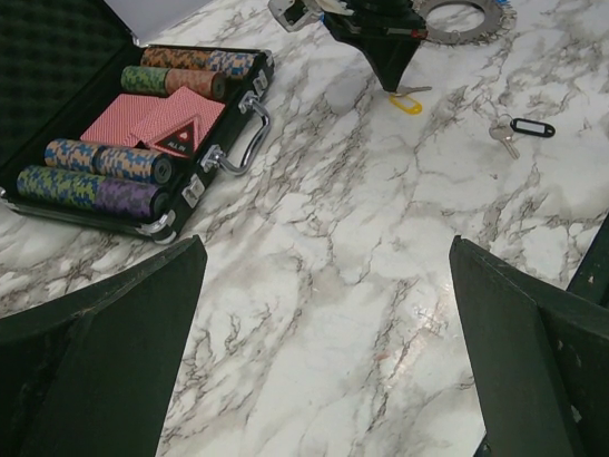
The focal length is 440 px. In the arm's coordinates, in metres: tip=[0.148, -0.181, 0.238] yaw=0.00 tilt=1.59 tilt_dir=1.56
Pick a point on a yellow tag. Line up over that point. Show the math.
Yellow tag: at (406, 103)
Going straight down, the gripper lands at: (370, 422)
Error right in the image ≈ 0.061 m
Error up in the image ≈ 0.357 m
Image right, in the arm's axes = (cos(yaw), sin(yaw)) = (cos(0.00), sin(0.00)) = (1.000, 0.000)
Image up, in the arm's axes = (-sin(yaw), cos(yaw)) = (0.000, 1.000)
Move = error right * image right + error up * image up = 0.061 * (1.000, 0.000) + 0.357 * (0.000, 1.000) = (0.061, 0.357) m
Goal = tip + move = (0.148, -0.181) + (0.061, 0.357) = (0.209, 0.176) m
Length of the move = sqrt(0.061^2 + 0.357^2) = 0.362 m
Already lined up (within 0.02 m)? 0.362 >= 0.02, so no
